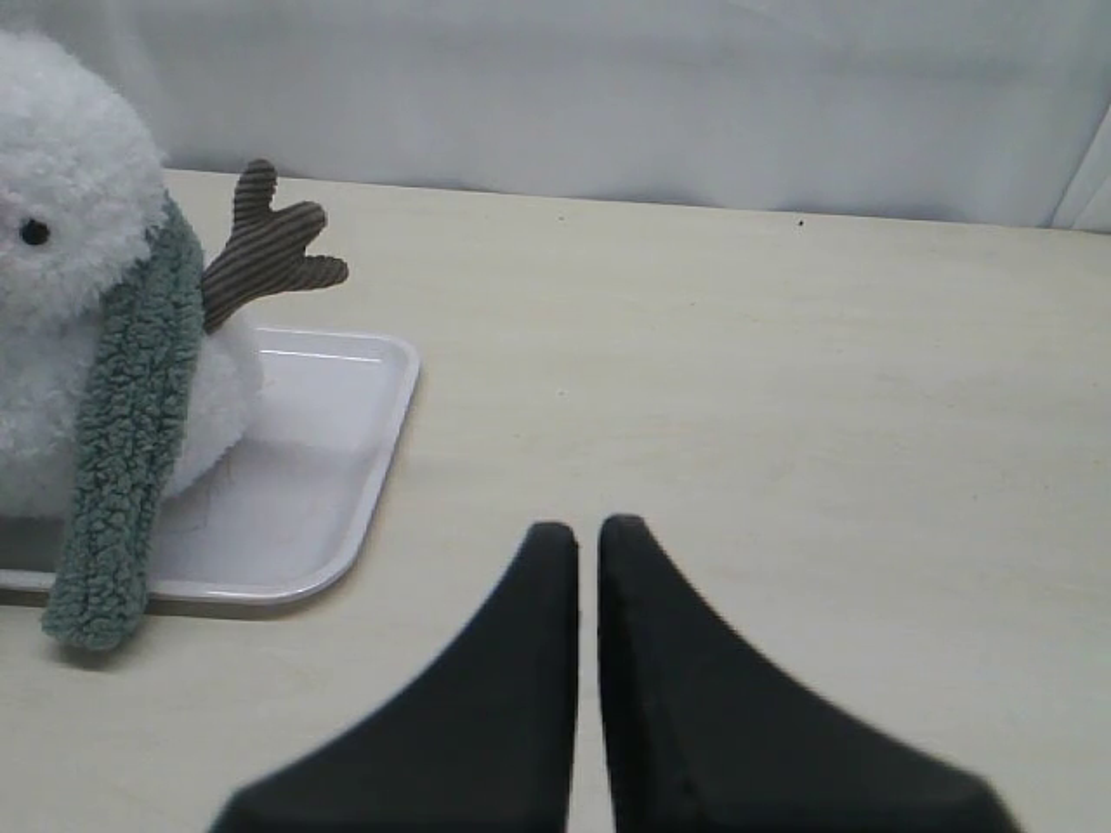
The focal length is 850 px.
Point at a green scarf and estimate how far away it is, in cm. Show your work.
Pixel: (132, 415)
Edges: (88, 647), (173, 201)
Apparent size = √((173 − 88)² + (647 − 201)²) = 454 px
Actual size ≈ 16.9 cm
Depth = focal length × actual size ÷ apparent size = 850 × 16.9 ÷ 454 = 31.6 cm
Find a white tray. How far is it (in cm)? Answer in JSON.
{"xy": [268, 530], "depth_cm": 37.3}
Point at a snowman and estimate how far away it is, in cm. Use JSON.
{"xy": [129, 351], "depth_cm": 30.7}
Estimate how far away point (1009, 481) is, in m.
0.430
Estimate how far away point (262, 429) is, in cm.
42.9
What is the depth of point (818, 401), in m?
0.478
